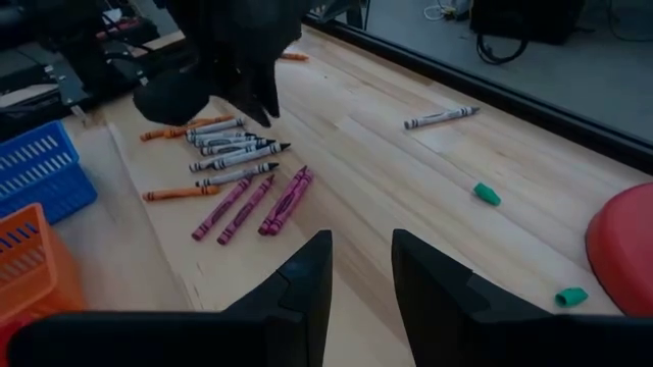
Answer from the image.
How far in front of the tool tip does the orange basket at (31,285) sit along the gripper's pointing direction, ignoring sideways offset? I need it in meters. Looking down the gripper's axis, the fingertips are behind the orange basket at (31,285) by 0.15 m.
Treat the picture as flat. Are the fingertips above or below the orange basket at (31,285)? The fingertips appear above the orange basket at (31,285) in the picture.
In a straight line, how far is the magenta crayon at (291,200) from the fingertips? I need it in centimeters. Measured at the fingertips, my distance to the magenta crayon at (291,200) is 22 cm.
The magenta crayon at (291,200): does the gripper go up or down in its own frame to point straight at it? For pointing at the magenta crayon at (291,200), the required vertical shift in the end effector's frame is down.
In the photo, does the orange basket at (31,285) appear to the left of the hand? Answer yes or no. Yes.
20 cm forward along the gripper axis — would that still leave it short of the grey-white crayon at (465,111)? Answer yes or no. Yes.
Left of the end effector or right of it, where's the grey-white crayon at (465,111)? In this image, the grey-white crayon at (465,111) sits on the gripper's right.
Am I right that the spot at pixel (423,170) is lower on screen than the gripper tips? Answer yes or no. No.
